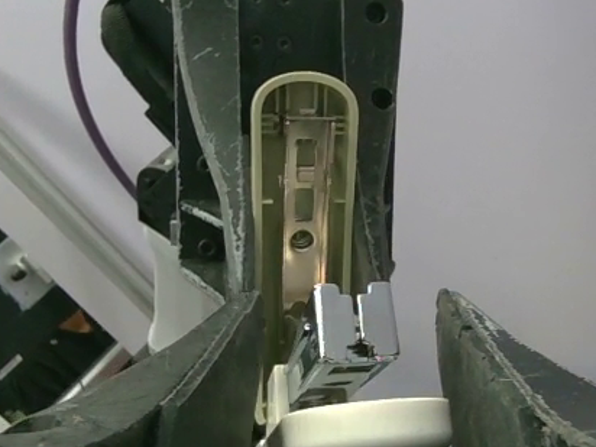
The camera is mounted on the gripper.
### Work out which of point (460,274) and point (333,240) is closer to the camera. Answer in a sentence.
That would be point (333,240).

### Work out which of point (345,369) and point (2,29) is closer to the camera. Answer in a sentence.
That would be point (345,369).

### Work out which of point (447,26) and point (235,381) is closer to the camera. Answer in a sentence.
That would be point (235,381).

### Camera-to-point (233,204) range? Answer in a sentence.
The camera is 0.177 m from point (233,204).

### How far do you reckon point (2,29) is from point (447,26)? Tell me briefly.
Close to 0.505 m.

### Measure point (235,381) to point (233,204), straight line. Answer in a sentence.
I'd say 0.071 m.

